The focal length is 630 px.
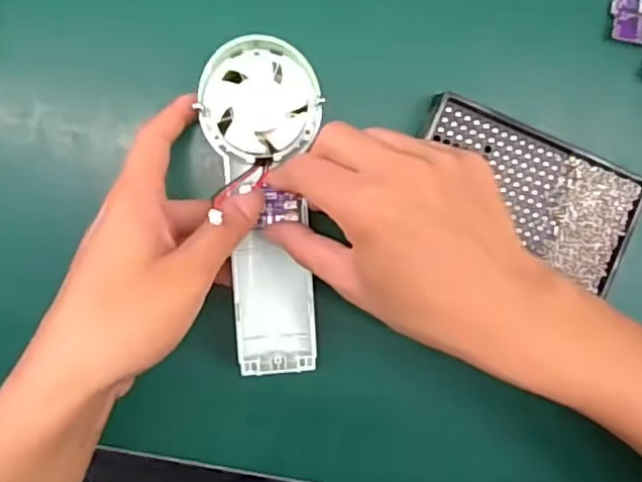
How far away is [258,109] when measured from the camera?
1.043 ft

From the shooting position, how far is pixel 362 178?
0.877ft

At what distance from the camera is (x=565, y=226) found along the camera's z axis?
0.364 meters

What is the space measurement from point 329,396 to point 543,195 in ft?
0.583

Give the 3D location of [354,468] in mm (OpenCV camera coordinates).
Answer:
(21, 142, 389)

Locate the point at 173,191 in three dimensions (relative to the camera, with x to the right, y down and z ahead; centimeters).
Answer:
(-9.2, -3.1, 39.5)

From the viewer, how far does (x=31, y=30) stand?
354 mm

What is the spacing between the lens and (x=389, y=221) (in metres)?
0.266

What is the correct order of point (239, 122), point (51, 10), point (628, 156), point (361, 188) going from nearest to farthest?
point (361, 188), point (239, 122), point (51, 10), point (628, 156)

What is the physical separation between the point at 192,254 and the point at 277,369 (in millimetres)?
91

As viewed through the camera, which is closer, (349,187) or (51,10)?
(349,187)

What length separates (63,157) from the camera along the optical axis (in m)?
0.362

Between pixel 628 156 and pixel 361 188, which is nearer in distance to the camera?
pixel 361 188

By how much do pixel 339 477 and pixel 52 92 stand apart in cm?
28.6

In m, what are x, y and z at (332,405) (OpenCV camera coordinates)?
(0.007, 0.102, 0.389)

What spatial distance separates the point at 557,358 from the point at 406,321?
0.233 feet

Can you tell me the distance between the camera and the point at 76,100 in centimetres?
36.2

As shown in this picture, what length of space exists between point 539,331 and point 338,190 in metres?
0.110

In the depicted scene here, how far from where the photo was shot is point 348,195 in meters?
0.266

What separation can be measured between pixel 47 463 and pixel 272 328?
0.428ft

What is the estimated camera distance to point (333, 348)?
1.248ft

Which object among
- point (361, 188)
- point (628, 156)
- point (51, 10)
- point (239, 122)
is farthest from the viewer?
point (628, 156)

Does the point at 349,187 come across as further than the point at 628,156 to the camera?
No
